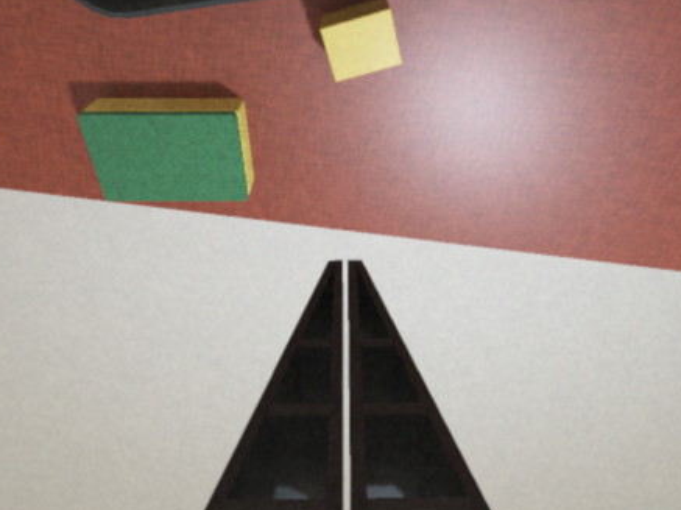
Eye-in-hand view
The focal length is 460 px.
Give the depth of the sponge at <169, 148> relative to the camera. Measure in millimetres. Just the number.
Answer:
335
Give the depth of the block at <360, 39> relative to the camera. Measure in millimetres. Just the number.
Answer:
275
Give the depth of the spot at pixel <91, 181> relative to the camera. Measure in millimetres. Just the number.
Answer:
391
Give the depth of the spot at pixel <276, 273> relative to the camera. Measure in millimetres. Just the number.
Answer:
1493
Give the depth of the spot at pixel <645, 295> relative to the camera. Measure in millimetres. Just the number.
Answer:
1544
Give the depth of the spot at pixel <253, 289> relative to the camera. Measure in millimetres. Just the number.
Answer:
1537
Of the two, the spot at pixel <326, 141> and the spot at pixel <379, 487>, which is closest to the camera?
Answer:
spot at pixel <379, 487>
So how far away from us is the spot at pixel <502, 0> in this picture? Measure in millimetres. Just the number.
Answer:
296
